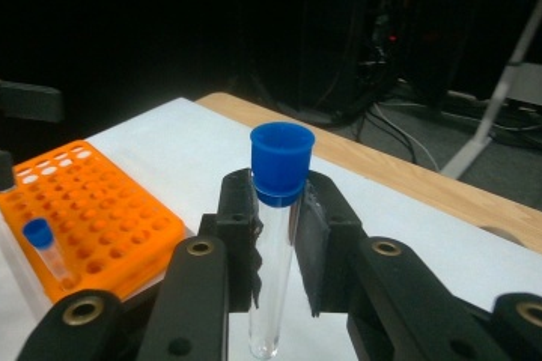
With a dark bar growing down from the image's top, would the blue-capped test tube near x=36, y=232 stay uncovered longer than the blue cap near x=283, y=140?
yes
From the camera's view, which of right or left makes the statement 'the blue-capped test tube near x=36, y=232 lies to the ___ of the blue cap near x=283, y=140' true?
left
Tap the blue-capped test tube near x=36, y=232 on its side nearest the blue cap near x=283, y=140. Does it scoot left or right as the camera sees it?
left
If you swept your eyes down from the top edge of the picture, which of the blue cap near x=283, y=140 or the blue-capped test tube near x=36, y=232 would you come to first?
the blue cap
